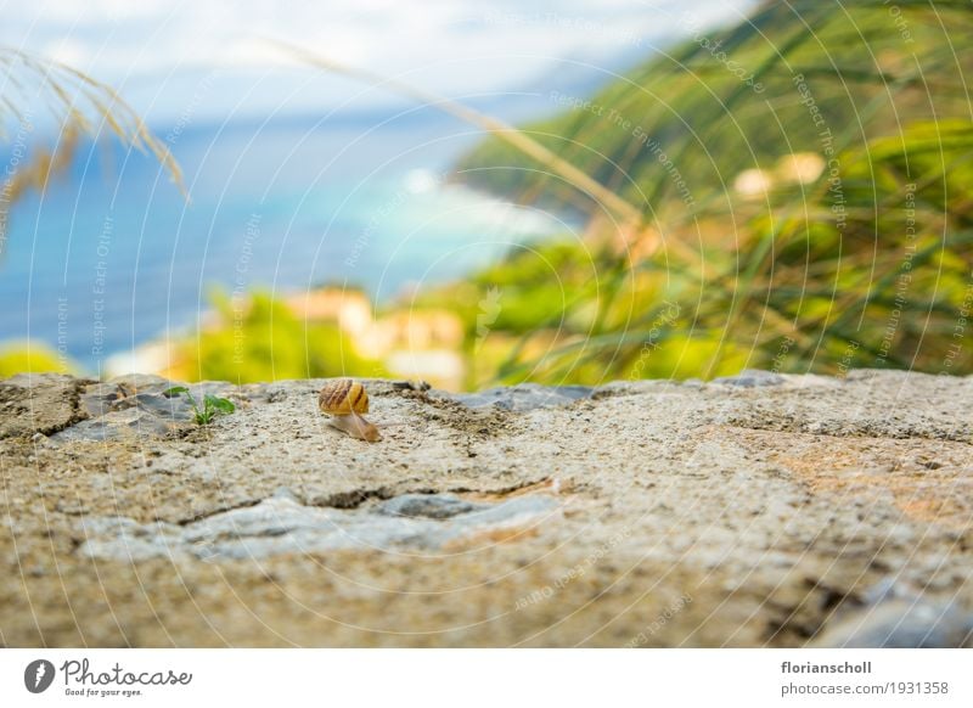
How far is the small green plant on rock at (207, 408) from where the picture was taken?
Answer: About 0.61 metres from the camera.
